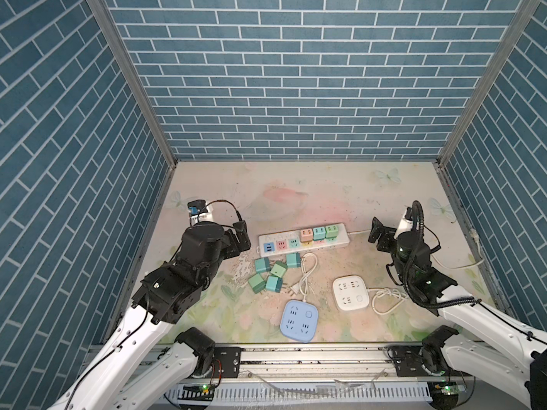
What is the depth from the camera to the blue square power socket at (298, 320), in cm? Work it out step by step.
Edges: (280, 316), (317, 324)
Actual size ~ 10.6 cm
Apparent size = sqrt((317 - 280)**2 + (324 - 316)**2) = 38 px
Focal length ~ 280 px
Distance from the camera = focal length * actual size / apparent size = 280 * 10.6 / 38 = 78.1 cm
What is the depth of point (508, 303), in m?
0.901
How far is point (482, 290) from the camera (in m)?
0.887
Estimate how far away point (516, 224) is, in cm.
85.6
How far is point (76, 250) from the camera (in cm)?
72.5
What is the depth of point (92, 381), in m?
0.403
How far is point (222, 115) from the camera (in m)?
1.098
